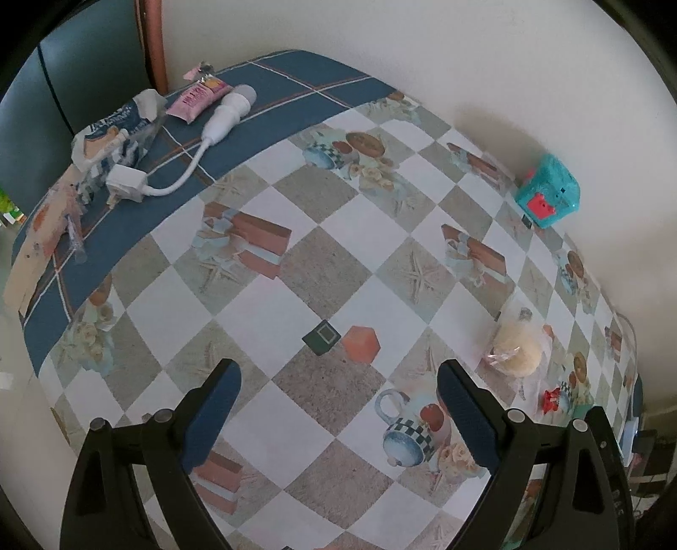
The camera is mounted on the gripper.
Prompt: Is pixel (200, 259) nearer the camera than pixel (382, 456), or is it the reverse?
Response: pixel (382, 456)

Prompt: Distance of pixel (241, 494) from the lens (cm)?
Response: 14.5

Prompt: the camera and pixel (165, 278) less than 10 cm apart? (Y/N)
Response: N

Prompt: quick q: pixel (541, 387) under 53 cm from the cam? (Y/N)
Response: Y

